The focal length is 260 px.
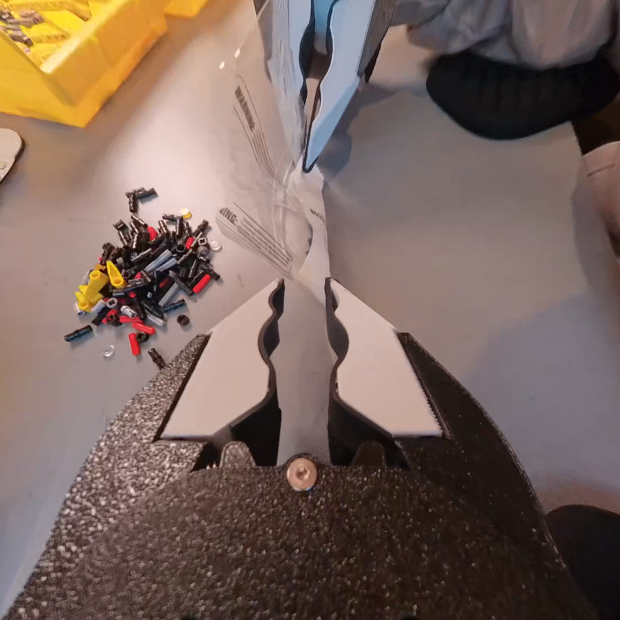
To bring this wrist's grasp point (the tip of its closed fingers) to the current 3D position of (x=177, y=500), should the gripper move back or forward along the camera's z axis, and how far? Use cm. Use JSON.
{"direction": "back", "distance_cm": 10.5}

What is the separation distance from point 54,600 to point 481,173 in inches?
12.44

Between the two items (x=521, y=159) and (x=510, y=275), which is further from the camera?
(x=521, y=159)

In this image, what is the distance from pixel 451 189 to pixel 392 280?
106mm

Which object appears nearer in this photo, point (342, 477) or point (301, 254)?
point (342, 477)

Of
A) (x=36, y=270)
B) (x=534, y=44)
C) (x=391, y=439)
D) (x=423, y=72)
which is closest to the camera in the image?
(x=391, y=439)

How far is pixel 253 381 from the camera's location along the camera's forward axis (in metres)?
0.077

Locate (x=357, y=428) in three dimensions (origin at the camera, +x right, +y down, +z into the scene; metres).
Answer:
(0.013, 0.031, 0.069)

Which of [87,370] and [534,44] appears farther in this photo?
[534,44]

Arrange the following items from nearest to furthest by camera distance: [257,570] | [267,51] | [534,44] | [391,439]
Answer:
[257,570]
[391,439]
[267,51]
[534,44]

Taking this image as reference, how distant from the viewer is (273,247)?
14.4cm

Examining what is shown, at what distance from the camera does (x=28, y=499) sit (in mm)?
151

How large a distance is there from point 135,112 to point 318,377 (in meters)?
0.327

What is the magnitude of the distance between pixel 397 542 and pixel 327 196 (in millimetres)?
229

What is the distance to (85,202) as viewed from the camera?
0.751ft

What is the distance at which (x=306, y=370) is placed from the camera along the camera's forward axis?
174mm

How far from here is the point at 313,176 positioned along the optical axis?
20.4 centimetres

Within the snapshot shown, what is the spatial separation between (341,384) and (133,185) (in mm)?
268

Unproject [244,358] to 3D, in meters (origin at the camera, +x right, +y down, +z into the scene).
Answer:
(-0.021, 0.016, 0.085)

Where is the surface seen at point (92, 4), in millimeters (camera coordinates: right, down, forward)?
(-258, -364, 310)

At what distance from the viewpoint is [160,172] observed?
240 mm

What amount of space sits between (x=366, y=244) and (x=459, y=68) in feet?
0.704

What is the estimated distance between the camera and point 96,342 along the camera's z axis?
18.4 centimetres

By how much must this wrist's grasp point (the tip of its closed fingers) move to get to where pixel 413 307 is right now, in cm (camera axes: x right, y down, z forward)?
(7.5, 1.3, 3.5)

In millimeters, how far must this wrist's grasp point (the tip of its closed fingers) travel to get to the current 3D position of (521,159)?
242

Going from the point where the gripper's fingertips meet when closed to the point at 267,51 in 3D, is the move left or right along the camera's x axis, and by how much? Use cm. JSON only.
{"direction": "left", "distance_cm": 2.3}

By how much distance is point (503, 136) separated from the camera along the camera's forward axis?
24.0 cm
